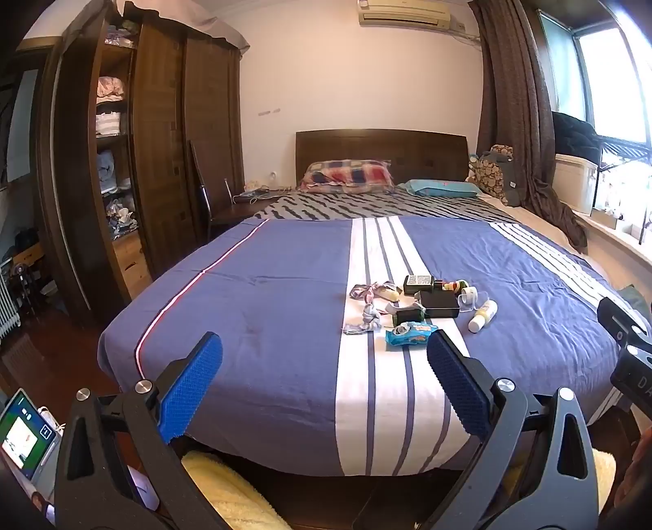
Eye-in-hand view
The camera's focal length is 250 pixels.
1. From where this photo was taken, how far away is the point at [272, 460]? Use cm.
35.1 cm
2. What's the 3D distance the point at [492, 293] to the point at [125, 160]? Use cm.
166.9 cm
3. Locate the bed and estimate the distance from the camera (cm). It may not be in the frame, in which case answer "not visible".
[285, 325], 42.6 cm
